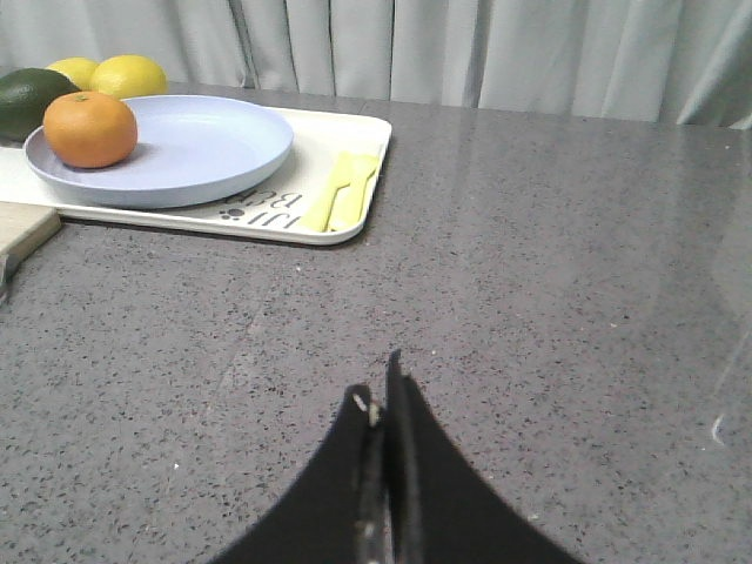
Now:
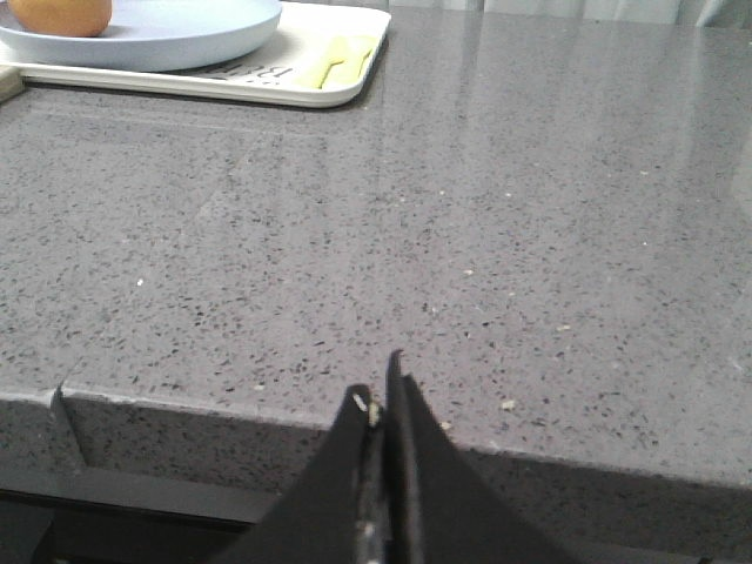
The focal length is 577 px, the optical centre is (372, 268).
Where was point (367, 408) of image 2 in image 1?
on the gripper
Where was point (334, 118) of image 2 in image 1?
[339, 256]
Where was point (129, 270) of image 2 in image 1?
[166, 453]
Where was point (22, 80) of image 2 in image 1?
[60, 217]
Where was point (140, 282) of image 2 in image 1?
[175, 467]
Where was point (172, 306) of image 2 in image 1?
[202, 494]
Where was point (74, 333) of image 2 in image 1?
[123, 526]
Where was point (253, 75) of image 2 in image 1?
[266, 205]
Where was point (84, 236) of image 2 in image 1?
[125, 412]
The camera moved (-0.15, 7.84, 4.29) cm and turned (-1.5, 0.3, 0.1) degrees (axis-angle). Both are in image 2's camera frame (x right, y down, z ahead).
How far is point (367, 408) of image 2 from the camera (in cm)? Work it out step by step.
Match in image 1: it moves with the camera, so can't triangulate
Estimated depth ~ 10.0 cm
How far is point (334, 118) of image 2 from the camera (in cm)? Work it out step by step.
Match in image 1: (339, 256)
Lens distortion: small
With the camera's turn undone = (339, 256) rotated by (1.5, -0.3, -0.1) degrees = (336, 241)
Parallax in y = 241 - 118 = 123 px
Pixels from centre = 241 - 268 = -27 px
Depth = (focal length * move down - pixels from centre * move ahead) / parallax = (577 * 7.84 - (-27) * 4.29) / 123 = (4523.68 - (-115.83)) / 123 = 4639.51 / 123 = 37.7 cm
